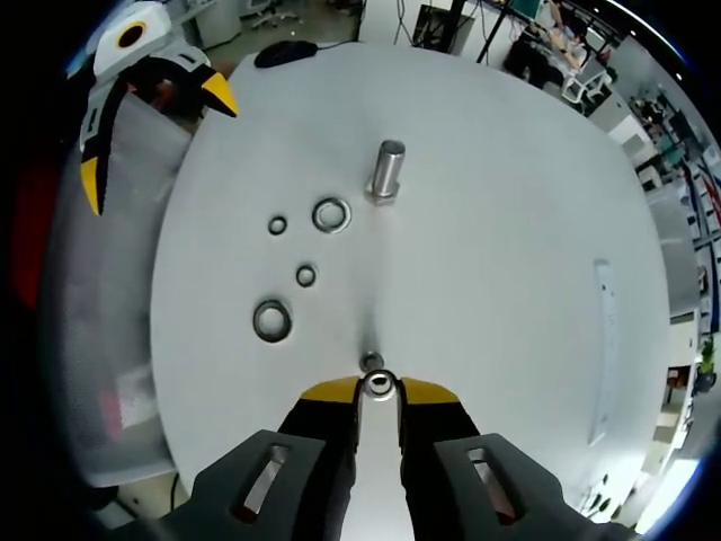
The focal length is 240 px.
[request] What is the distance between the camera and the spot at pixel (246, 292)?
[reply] About 7.4 inches
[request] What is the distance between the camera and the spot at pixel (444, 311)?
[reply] About 7.8 inches
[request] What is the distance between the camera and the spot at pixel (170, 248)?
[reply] About 7.5 inches
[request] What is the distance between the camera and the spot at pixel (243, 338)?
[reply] About 7.1 inches
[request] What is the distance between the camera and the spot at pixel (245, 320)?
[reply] About 7.2 inches
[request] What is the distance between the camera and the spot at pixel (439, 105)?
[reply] About 10.1 inches
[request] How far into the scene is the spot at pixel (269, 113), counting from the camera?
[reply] About 9.2 inches
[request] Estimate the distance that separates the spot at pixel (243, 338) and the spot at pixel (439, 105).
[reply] About 14.2 inches
